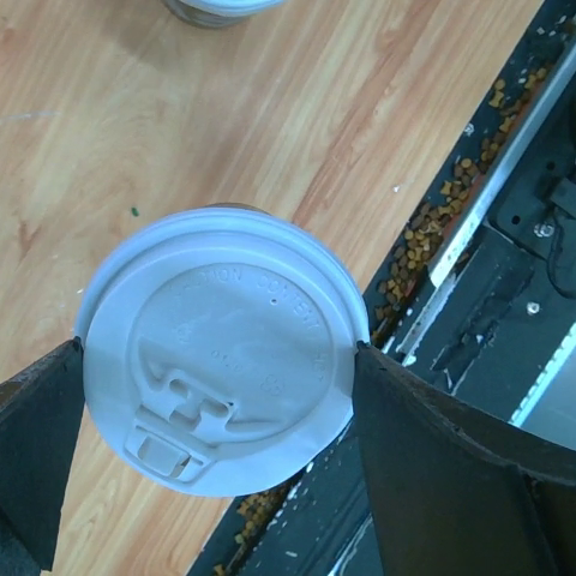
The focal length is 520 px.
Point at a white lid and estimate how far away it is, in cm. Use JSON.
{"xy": [221, 327], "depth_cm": 14.5}
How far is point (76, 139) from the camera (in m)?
0.30
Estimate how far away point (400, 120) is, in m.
0.32
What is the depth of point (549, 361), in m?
0.37
